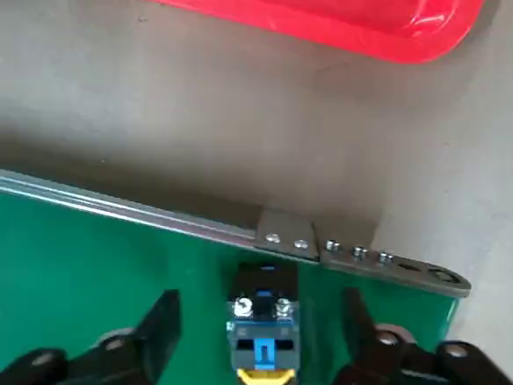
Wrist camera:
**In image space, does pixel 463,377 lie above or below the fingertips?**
Below.

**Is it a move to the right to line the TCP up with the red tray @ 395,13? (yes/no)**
Yes.

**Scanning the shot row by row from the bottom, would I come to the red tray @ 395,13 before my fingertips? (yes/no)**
No.

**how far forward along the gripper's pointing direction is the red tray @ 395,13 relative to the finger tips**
68 mm.

